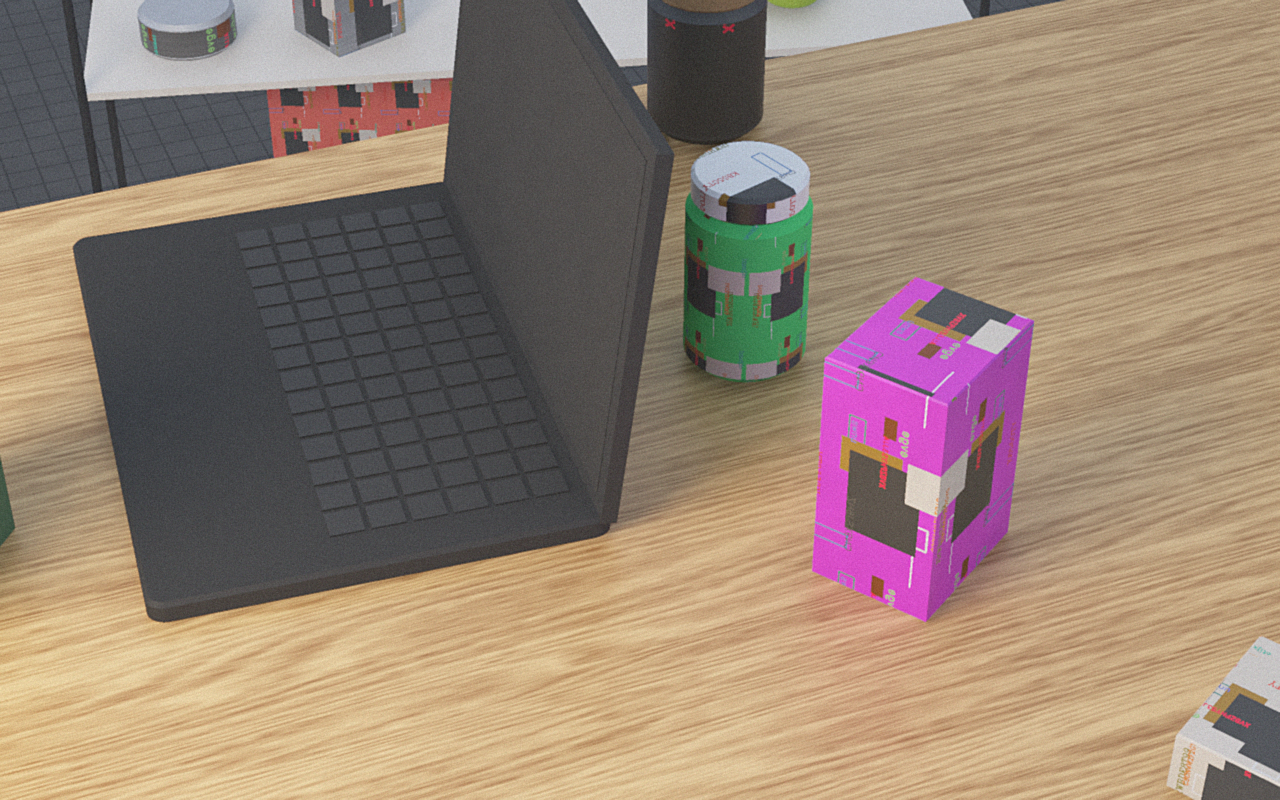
[request] How far is the jar at column 747, row 261 from where the picture was taken?
a: 1.09 m
b: 1.54 m
[reply] a
[request] In this image, is the box at column 919, row 445 over 0.68 m away from the camera?
a: Yes
b: No
[reply] a
[request] Which object lies further away from the lens, the laptop at column 394, row 343 or the surface at column 1047, row 88?
a: the laptop at column 394, row 343
b: the surface at column 1047, row 88
[reply] b
